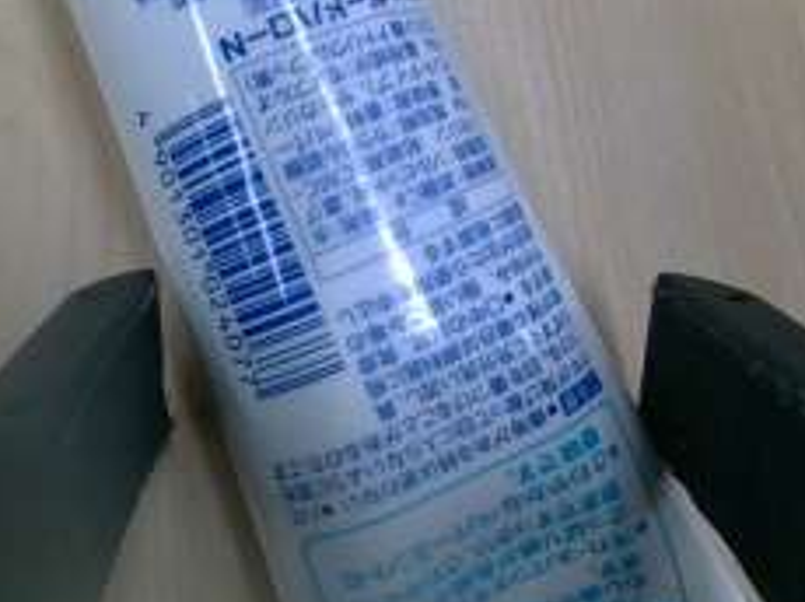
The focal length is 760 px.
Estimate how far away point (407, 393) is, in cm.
8.4
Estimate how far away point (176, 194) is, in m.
0.086
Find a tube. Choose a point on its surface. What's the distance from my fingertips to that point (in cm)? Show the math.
Where the fingertips would meet: pixel (395, 320), depth ≈ 11.2 cm
Tube: pixel (491, 565), depth ≈ 9.0 cm
Forward = object depth - fingertip depth = 9.0 - 11.2 = -2.2 cm
Right of the fingertips ≈ 1.0 cm
Down from the fingertips ≈ 2.8 cm
Distance = √(forward² + right² + down²) = √((-2.2)² + 1.0² + 2.8²) = 3.7 cm
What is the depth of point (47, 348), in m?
0.074
